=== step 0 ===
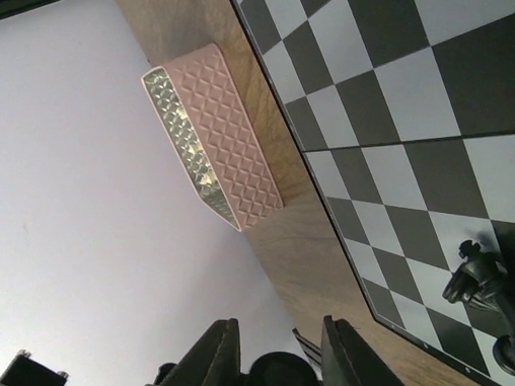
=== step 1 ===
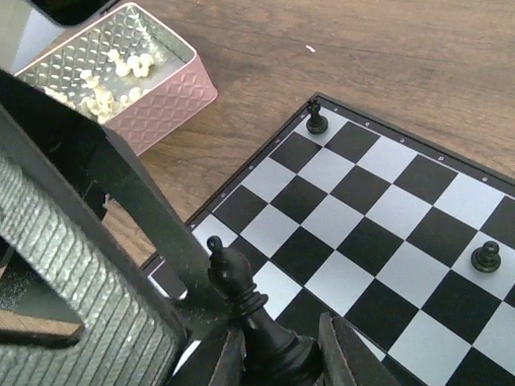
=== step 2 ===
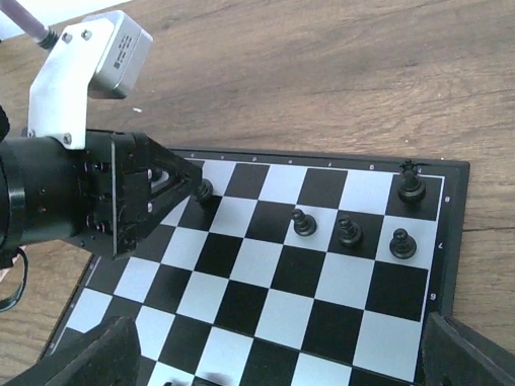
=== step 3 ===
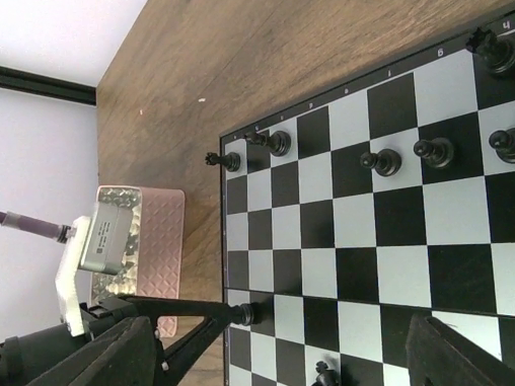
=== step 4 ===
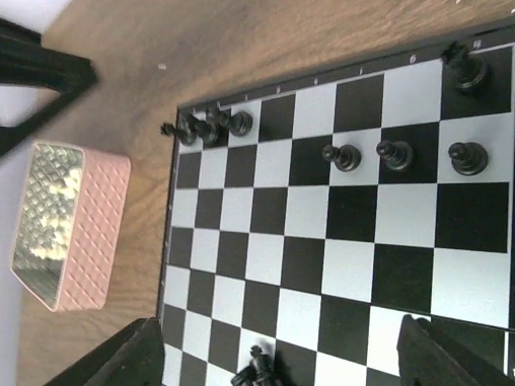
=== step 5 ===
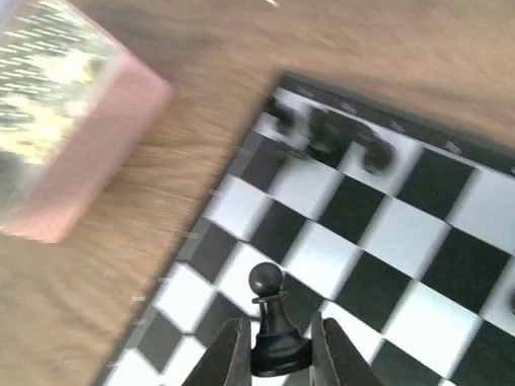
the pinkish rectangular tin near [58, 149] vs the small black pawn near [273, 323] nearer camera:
the small black pawn
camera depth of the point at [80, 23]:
40.0 cm
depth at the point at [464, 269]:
17.9 cm
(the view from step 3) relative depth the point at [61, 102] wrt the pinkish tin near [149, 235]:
38.5 cm
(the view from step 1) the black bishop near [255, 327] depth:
8.8 cm
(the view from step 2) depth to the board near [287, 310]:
24.8 cm
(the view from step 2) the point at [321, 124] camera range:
33.7 cm
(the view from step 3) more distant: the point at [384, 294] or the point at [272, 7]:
the point at [272, 7]
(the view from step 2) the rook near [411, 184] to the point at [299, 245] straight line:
8.3 cm
